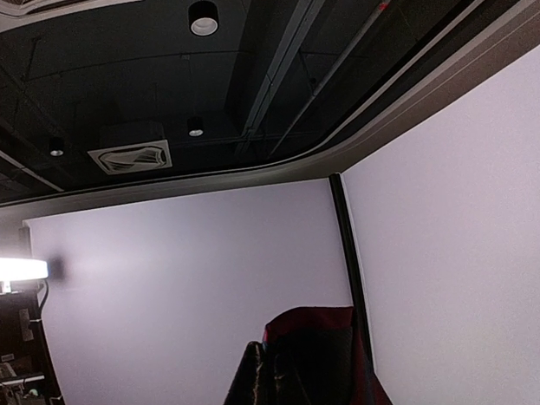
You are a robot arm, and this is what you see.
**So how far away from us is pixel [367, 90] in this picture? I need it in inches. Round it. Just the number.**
106

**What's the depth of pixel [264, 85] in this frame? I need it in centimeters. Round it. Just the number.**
286

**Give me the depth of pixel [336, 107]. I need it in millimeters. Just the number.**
3284

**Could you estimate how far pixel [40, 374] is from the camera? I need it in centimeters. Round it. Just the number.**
64

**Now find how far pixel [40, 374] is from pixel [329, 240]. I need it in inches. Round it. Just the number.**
42

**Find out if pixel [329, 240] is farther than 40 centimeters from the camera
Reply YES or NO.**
YES

